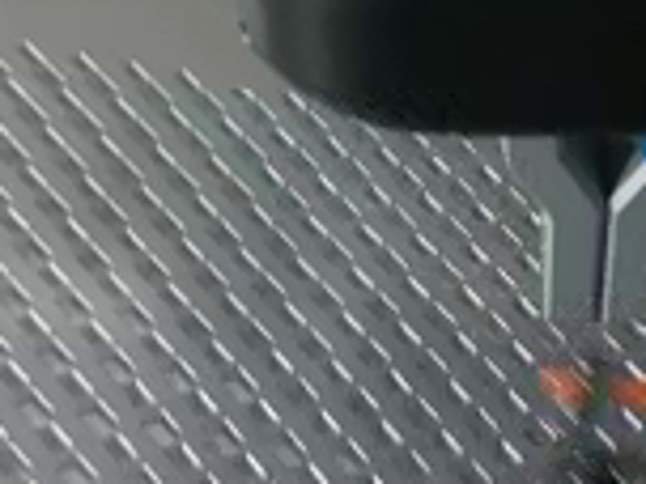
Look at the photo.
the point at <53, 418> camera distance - 42 cm
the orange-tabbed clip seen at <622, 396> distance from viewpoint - 43 cm
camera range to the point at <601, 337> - 45 cm
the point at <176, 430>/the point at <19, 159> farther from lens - the point at <19, 159>
